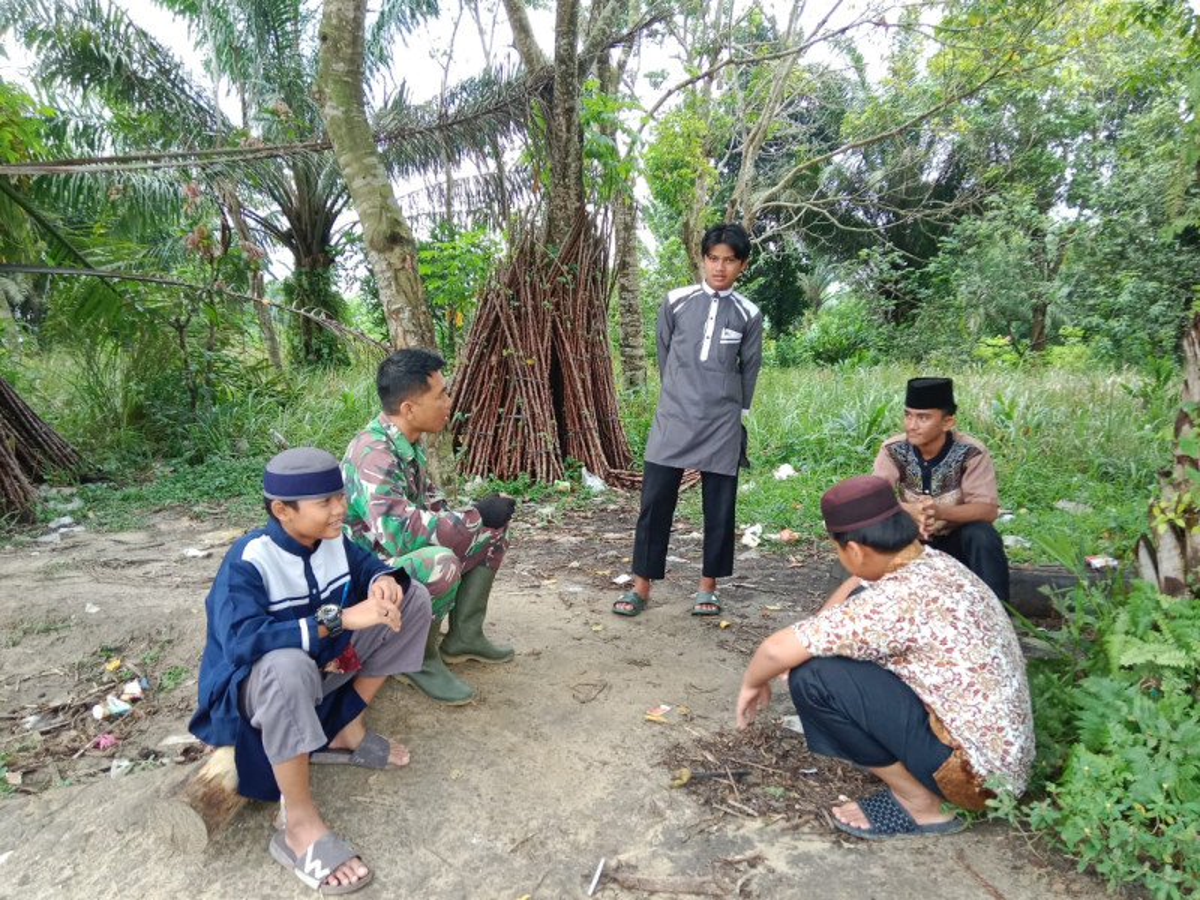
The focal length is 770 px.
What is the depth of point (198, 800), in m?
2.12
